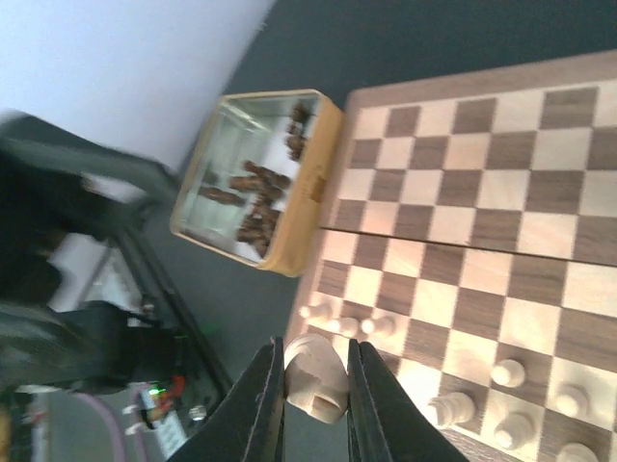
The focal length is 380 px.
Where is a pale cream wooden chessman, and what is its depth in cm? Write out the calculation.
Position in the image: (448, 409)
Edges: (444, 395), (453, 423)
Apparent span = √((453 - 444)² + (423 - 395)²) = 29 px
Actual span ≈ 1.6 cm
Depth = focal length · actual span / apparent span = 380 · 1.6 / 29 = 21.0 cm
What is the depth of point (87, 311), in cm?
37.4
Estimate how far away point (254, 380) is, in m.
0.070
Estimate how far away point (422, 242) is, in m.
0.292
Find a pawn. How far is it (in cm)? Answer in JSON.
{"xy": [508, 371], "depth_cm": 21.6}
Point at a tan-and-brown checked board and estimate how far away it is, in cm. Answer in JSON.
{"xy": [468, 230], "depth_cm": 27.0}
